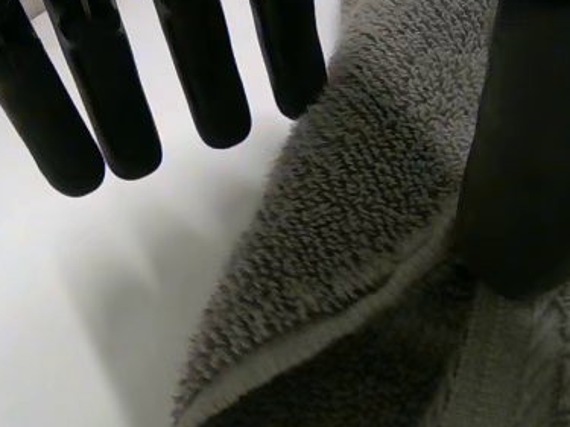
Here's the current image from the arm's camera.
Query: Who's farther from the camera here, the point at (149, 70) or the point at (160, 257)?
A. the point at (149, 70)
B. the point at (160, 257)
Result: A
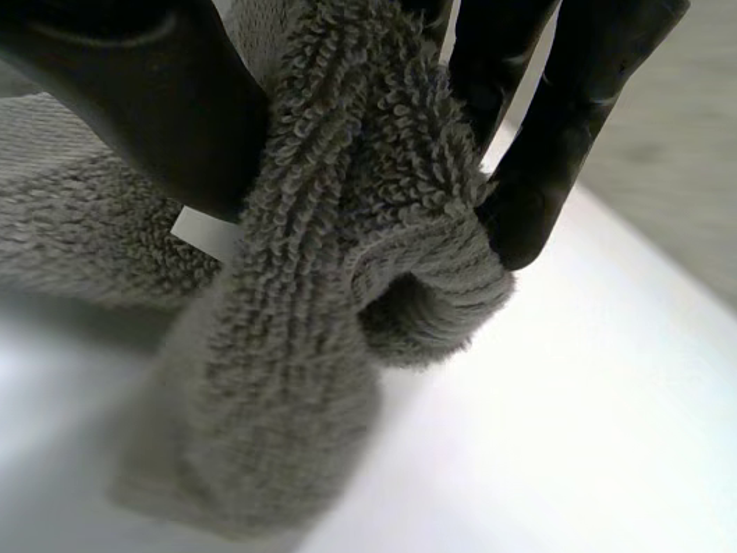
Query: Who's farther from the camera here, the point at (474, 368) or the point at (392, 396)?
A. the point at (392, 396)
B. the point at (474, 368)
Result: B
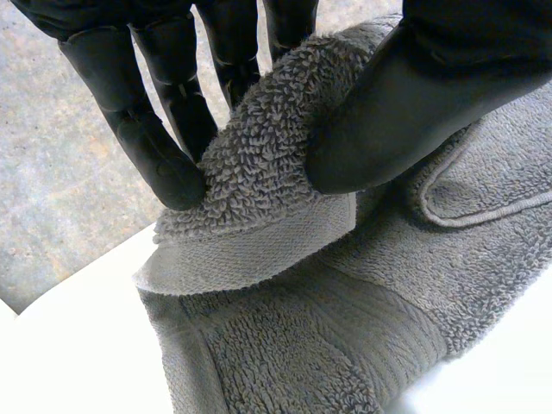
Query: Who's farther from the camera here, the point at (429, 203) or the point at (117, 174)?
A. the point at (117, 174)
B. the point at (429, 203)
Result: A
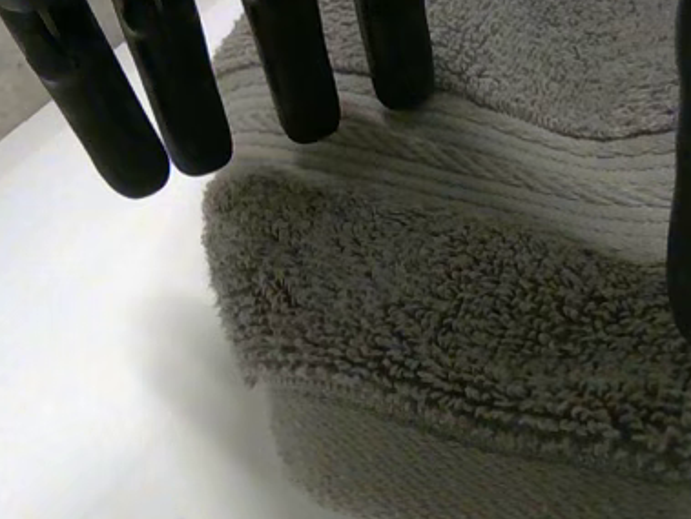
Query: Who's farther from the camera here, the point at (168, 257) or the point at (77, 490)?
A. the point at (168, 257)
B. the point at (77, 490)
Result: A
